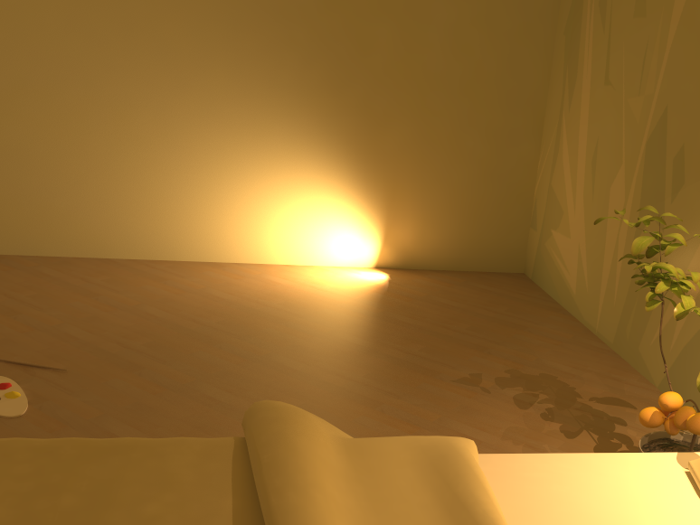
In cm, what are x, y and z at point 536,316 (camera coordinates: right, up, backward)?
(91, -27, -388)

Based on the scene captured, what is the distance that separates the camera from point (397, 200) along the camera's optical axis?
444 cm

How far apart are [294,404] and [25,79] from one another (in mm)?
2361

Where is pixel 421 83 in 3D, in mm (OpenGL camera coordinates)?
(385, 957, -4288)

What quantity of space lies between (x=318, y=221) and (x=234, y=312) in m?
0.96

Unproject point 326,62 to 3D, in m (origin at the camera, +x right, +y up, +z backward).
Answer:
(-0.12, 1.04, -4.20)

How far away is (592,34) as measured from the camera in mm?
3841

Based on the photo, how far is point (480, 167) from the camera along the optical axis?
14.6 ft

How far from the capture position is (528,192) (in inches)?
178

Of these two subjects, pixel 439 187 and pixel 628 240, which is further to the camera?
pixel 439 187

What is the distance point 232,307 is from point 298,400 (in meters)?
1.01

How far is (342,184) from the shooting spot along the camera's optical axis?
14.4 feet

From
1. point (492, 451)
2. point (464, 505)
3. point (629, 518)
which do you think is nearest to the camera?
point (464, 505)

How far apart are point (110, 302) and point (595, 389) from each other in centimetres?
213

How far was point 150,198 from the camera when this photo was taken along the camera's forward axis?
4.28m

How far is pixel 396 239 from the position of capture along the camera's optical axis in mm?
4502

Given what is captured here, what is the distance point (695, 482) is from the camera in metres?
1.63

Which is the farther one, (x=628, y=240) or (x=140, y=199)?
(x=140, y=199)

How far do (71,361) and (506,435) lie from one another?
159 cm

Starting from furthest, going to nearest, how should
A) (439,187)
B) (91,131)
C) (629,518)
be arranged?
(439,187), (91,131), (629,518)

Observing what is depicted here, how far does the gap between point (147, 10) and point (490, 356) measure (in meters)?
2.39

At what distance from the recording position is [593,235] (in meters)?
3.74

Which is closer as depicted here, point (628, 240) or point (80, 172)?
point (628, 240)
